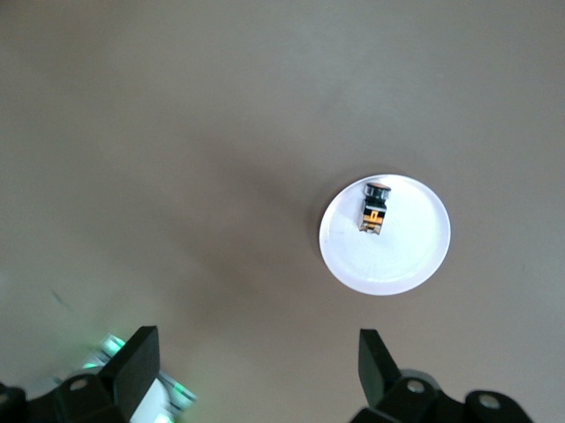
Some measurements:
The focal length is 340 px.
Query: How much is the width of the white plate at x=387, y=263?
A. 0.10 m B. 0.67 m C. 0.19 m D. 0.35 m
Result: C.
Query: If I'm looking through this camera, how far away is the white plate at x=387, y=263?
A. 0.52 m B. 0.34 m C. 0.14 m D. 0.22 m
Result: A.
